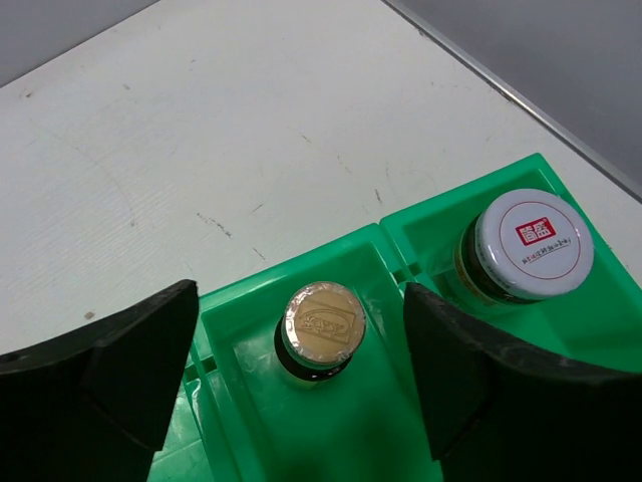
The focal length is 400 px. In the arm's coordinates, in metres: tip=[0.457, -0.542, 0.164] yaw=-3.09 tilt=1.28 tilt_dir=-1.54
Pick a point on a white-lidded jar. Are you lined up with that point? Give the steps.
White-lidded jar: pixel (525, 253)
Spot straight below the gripper: (299, 289)
Offset right in the image ~ 0.119 m
Offset up in the image ~ 0.034 m
Image right, in the arm's axes = (cos(yaw), sin(yaw)) = (cos(-3.09), sin(-3.09)) = (-0.999, -0.052)
Image up, in the arm's axes = (-sin(yaw), cos(yaw)) = (0.052, -0.999)
Move = offset right * image right + offset up * image up = 0.119 * (-0.999, -0.052) + 0.034 * (0.052, -0.999) = (-0.117, -0.040) m
Target = tip + move = (0.457, -0.542) + (-0.117, -0.040) = (0.340, -0.582) m
Distance to move = sqrt((-0.117)**2 + (-0.040)**2) = 0.124 m
Lined up (within 0.02 m)? 0.124 >= 0.02, so no
